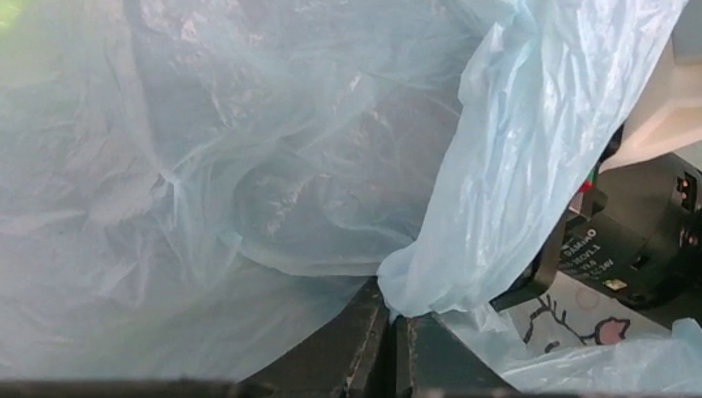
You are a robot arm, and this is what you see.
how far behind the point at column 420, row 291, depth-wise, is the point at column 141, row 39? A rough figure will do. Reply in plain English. The point at column 141, row 39 sits 66 mm further back.
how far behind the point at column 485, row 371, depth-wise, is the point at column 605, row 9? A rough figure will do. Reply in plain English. The point at column 605, row 9 sits 29 mm further back.
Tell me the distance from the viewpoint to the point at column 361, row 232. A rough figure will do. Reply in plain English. Maybe 167 mm.
